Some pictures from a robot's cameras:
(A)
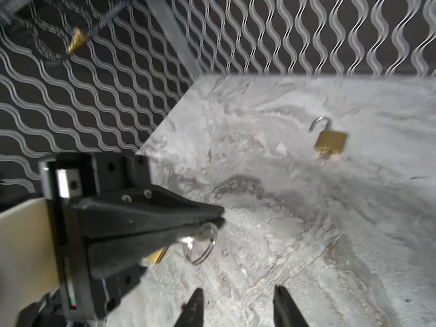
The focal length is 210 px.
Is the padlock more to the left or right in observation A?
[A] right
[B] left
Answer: [A] right
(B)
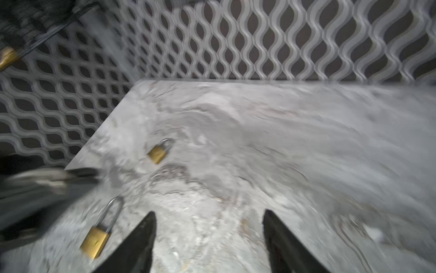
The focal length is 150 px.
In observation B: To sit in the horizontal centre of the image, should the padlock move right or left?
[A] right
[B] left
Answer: [A] right
